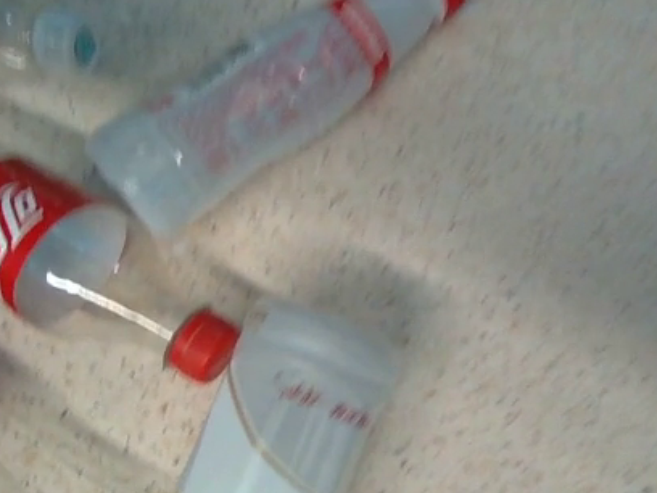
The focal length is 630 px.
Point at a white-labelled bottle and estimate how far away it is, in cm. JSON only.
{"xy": [173, 157], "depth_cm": 26.5}
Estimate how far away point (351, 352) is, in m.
0.242
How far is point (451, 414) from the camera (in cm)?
29.8
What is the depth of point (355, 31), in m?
0.295
